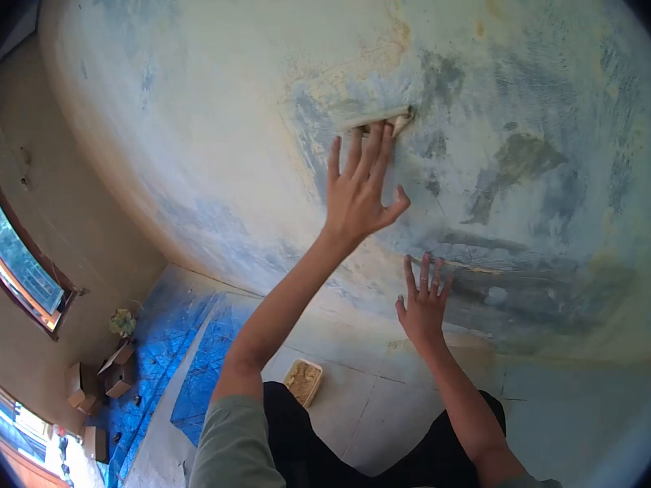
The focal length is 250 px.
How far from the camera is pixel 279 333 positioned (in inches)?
13.49

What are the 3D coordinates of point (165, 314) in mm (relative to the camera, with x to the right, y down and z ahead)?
(-1049, 456, 1345)

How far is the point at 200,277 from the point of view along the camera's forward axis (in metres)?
1.47

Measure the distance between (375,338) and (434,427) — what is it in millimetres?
430

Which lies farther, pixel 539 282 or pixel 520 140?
pixel 539 282

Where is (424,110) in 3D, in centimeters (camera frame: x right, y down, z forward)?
(11.6, -15.9, 25.1)

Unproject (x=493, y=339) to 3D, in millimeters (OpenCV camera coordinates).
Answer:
(452, 256, 529)

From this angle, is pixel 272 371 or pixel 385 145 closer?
pixel 385 145

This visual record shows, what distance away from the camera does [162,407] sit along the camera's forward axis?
0.87m

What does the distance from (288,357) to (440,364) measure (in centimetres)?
66.1

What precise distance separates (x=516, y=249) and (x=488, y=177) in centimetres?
14.3

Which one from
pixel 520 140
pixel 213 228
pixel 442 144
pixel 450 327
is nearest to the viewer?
pixel 520 140

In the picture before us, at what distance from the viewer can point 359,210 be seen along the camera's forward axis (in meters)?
0.33

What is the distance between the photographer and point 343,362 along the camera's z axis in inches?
30.57

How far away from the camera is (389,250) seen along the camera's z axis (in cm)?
47.7

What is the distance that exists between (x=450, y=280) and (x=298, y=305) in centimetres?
29.4

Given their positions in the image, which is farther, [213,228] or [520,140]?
[213,228]

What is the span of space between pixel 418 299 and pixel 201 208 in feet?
2.24

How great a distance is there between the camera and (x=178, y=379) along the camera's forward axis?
3.059 ft

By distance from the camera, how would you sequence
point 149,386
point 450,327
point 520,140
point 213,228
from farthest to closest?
point 149,386 → point 213,228 → point 450,327 → point 520,140

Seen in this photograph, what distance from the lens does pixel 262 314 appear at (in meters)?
0.33

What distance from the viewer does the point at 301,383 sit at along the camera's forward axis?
2.480 feet

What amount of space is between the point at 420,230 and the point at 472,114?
0.717ft
